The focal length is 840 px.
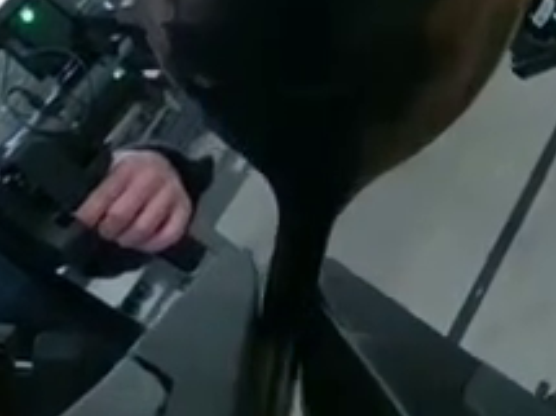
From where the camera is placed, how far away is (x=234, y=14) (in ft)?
0.289

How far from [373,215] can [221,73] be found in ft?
10.246

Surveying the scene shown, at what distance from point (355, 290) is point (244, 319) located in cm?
1.5

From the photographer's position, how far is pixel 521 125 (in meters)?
2.730

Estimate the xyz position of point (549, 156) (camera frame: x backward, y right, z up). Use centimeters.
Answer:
(-247.1, 76.8, 15.2)

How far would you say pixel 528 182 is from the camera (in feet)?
8.081

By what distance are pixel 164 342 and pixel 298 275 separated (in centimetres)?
2.5

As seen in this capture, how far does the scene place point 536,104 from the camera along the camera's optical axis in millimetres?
2747

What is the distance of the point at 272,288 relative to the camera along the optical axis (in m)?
0.098

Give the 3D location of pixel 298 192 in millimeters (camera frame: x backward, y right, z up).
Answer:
(-97, 2, 2)

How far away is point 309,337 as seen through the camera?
0.092 meters

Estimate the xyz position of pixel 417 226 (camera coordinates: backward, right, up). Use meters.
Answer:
(-2.830, 0.451, -0.054)

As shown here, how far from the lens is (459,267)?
2.443 meters

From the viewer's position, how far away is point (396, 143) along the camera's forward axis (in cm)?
9.7

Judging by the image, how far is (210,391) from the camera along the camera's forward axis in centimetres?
6.9

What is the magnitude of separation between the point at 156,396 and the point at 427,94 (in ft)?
0.153

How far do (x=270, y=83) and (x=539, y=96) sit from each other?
283.1 centimetres

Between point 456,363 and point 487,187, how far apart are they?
2.636 meters
